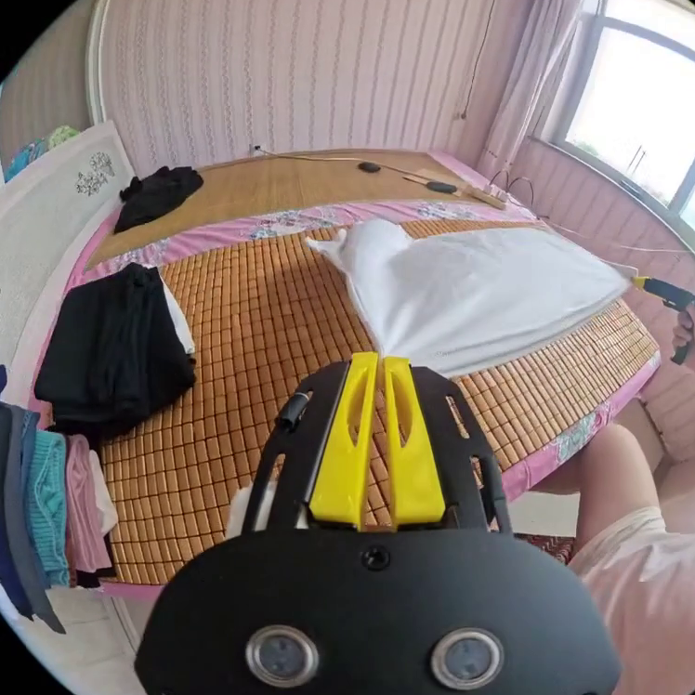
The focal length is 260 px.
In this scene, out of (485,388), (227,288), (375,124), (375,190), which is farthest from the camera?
(375,124)

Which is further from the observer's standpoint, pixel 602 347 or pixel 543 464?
pixel 602 347

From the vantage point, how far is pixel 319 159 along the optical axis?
4.559ft

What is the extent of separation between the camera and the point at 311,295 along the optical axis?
67.3 centimetres

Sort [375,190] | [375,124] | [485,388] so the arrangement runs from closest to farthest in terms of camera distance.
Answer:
1. [485,388]
2. [375,190]
3. [375,124]

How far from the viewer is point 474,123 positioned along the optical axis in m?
1.521

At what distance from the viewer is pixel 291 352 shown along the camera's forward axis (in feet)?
1.860

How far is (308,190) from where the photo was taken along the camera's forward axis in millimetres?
1091

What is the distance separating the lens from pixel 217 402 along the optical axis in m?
0.493

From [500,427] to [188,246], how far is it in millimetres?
1096

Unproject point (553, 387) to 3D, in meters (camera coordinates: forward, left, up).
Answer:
(0.514, -0.505, -0.101)

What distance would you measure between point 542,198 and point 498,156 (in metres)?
0.492

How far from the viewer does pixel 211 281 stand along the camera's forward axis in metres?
0.706

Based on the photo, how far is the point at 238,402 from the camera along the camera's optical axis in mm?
495

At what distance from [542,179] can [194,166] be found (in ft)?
8.326

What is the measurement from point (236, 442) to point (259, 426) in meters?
0.053

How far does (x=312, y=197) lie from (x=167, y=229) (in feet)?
2.108

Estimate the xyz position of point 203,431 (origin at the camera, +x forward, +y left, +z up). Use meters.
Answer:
(0.456, 0.280, -0.158)

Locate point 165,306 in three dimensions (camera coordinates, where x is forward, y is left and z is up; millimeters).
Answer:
(464, 370, 82)

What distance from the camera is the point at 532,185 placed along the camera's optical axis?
1.496 m

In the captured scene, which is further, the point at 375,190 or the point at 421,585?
the point at 375,190

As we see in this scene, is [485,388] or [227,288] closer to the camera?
[485,388]

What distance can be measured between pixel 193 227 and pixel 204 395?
0.777 m
